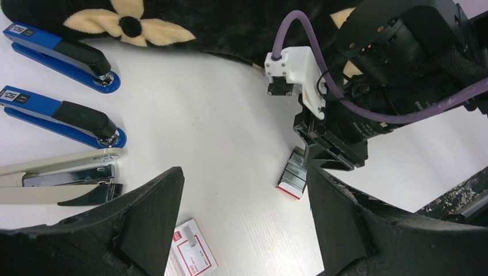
Q1. Straight-line distance, gripper fingertips to the stapler at (x=78, y=60) (cm)? Round it.
A1. Distance from the claw tips to the stapler at (x=78, y=60) is estimated at 29cm.

Q2. Going 2cm along the direction the fingers point: short of the red-and-white box at (x=190, y=249) still?
A2. No

Q3. Tell me whether the red-and-white box at (x=190, y=249) is left or right of the end effector.
A3. With the gripper as reference, the red-and-white box at (x=190, y=249) sits to the left.

